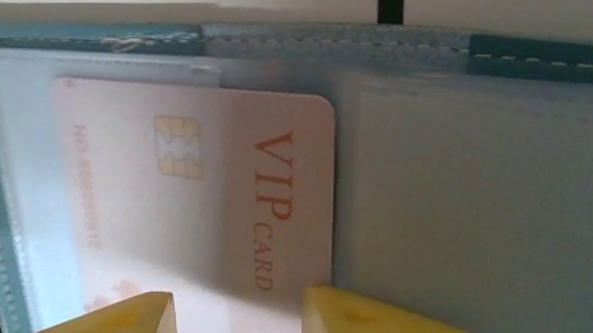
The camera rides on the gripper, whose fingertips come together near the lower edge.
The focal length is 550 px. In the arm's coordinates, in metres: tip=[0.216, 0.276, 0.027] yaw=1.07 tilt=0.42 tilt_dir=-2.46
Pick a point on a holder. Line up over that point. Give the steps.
Holder: pixel (557, 196)
Spot straight below the gripper: (259, 284)
Error right in the picture ≈ 0.047 m
Error up in the picture ≈ 0.025 m
Picture right, in the arm's axes = (cos(yaw), sin(yaw)) = (cos(1.07), sin(1.07)) = (0.480, 0.877)
Picture up, in the arm's axes = (-sin(yaw), cos(yaw)) = (-0.877, 0.480)
Move = error right × picture right + error up × picture up = 0.047 × (0.480, 0.877) + 0.025 × (-0.877, 0.480) = (0.001, 0.053) m
Goal = tip + move = (0.216, 0.276) + (0.001, 0.053) = (0.217, 0.329) m
Distance to move = √(0.001² + 0.053²) = 0.053 m
Lined up already (within 0.02 m)? 0.053 ≥ 0.02, so no
